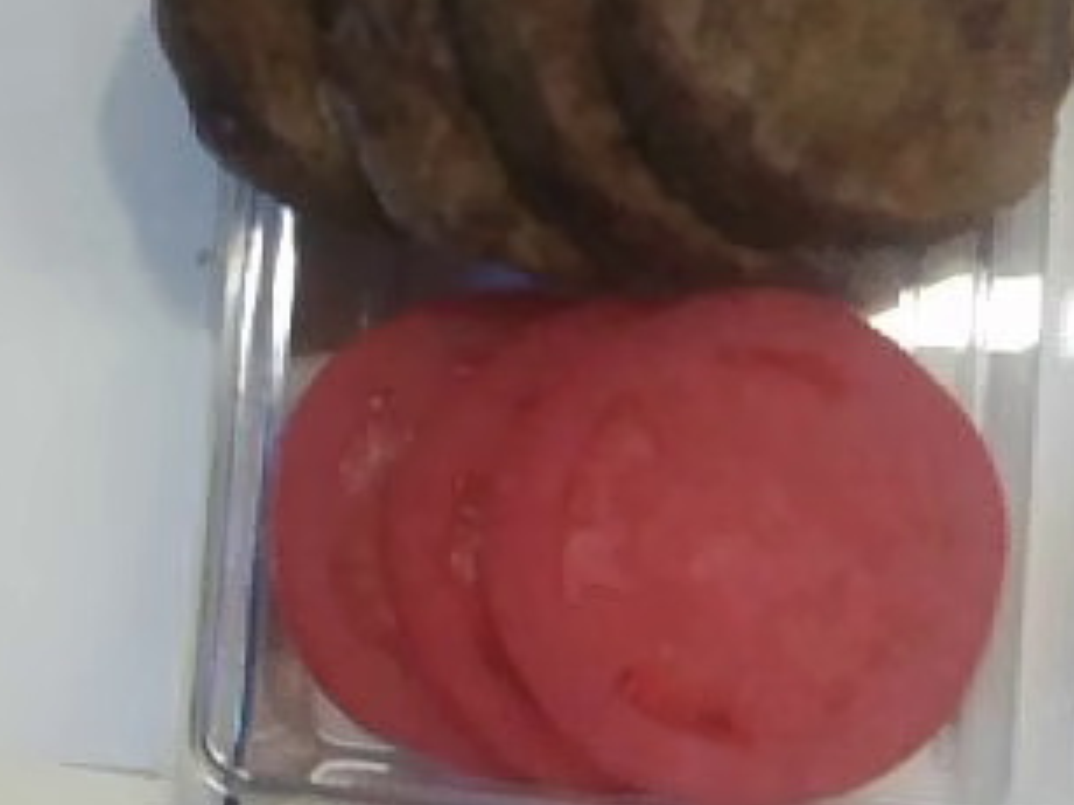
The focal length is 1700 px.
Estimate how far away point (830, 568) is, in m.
0.265
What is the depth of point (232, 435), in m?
0.290
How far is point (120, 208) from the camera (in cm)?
32.2
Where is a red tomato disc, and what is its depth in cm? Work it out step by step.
Position in the image: (746, 558)
Endpoints: (581, 371), (920, 744)
Span in pixels = sqrt((920 - 581)^2 + (744 - 371)^2) = 504 px
Physical span ≈ 7.7 cm
Depth = focal length * physical span / span in pixels = 1700 * 7.7 / 504 = 26.0 cm
